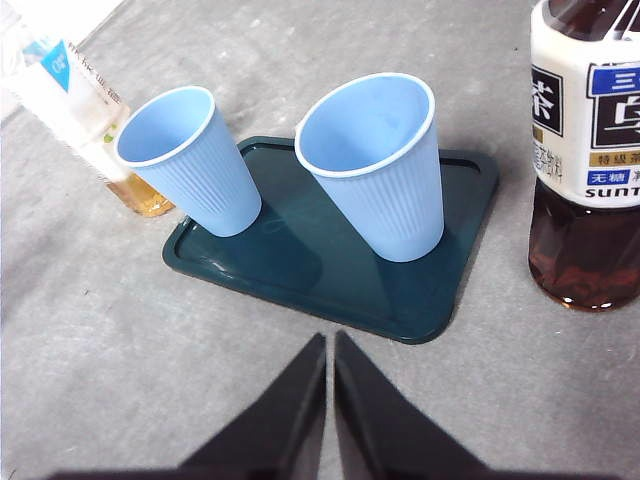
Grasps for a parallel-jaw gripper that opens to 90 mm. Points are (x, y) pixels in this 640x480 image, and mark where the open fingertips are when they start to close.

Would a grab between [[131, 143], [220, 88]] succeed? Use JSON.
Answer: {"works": false, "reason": "slips"}

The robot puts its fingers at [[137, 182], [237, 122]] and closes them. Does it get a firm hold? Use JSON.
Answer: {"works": true}

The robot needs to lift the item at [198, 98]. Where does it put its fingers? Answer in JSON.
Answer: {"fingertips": [[137, 186], [231, 115]]}

